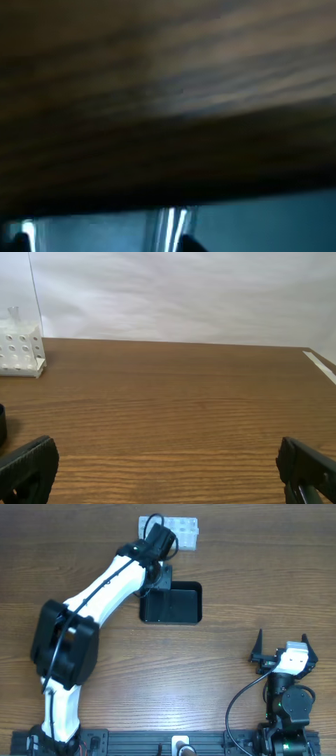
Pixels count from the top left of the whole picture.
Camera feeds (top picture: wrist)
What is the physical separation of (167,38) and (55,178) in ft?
0.235

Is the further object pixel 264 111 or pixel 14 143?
pixel 264 111

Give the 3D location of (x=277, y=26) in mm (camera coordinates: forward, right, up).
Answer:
(164, 43, 41)

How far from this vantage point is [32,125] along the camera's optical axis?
14.3 cm

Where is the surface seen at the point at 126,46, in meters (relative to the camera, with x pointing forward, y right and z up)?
(0.149, -0.017, 0.032)

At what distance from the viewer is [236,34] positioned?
160 mm

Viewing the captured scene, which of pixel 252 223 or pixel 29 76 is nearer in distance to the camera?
pixel 29 76

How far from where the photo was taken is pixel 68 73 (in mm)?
144

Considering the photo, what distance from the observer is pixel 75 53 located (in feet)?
0.473

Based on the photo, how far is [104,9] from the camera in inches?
5.73

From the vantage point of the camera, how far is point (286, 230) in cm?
17.4

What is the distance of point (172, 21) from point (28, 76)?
0.200 feet

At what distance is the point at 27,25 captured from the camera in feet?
0.455

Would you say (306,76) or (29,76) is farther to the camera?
(306,76)

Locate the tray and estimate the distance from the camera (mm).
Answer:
[282, 245], 174 mm

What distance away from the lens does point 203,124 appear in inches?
6.27

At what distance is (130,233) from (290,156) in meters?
0.074

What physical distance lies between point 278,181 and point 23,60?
116mm
